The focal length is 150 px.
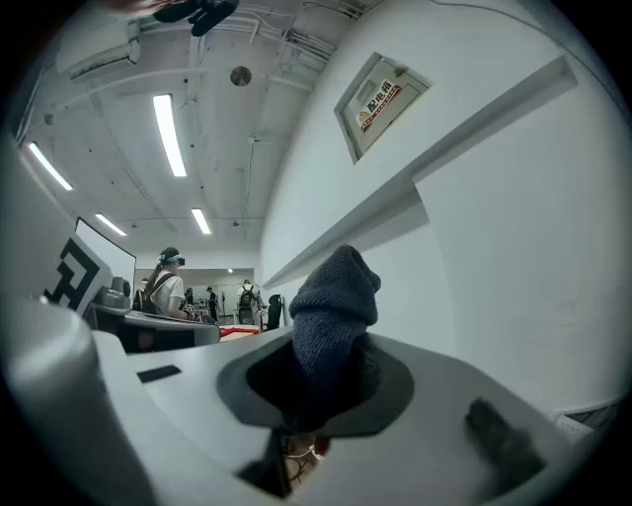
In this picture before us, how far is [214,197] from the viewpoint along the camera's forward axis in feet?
8.85

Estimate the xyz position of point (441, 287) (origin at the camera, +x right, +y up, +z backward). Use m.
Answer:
(0.452, -0.133, -0.452)

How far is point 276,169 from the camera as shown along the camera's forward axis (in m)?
2.25

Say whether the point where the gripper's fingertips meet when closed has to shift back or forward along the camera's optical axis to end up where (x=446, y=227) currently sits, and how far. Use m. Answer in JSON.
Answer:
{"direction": "forward", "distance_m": 0.248}

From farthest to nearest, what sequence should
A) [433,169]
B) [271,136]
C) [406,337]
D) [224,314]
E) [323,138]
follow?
[224,314], [271,136], [323,138], [406,337], [433,169]

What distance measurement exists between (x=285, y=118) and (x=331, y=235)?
67.03 inches

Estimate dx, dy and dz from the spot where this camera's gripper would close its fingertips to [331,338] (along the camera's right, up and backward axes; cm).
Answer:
(1.3, 1.2, 4.2)

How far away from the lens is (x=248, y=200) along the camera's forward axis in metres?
2.85

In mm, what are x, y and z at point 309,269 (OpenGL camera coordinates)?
(-102, -187, -1511)

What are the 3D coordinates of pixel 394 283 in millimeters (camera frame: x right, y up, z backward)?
(352, -151, -648)

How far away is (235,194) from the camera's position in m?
2.77

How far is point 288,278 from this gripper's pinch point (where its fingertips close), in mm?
2163

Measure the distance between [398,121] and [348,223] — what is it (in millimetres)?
538

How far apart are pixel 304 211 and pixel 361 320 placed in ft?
3.87

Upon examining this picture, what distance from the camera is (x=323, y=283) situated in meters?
0.08

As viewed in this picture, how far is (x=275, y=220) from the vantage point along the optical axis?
230.2 cm

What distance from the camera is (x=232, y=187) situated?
2578 millimetres

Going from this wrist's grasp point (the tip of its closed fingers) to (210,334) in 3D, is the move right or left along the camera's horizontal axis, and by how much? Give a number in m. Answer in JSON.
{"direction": "left", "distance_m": 0.115}

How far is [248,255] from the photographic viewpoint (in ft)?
14.54

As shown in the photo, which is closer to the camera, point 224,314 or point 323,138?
point 323,138

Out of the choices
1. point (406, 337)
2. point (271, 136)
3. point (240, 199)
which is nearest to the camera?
point (406, 337)

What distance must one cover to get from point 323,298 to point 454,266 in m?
0.46

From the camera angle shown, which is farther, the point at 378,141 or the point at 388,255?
the point at 388,255

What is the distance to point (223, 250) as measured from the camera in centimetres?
411.2

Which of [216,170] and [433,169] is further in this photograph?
[216,170]

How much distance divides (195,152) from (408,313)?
10.334ft

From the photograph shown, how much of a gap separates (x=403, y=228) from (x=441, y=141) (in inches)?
14.94
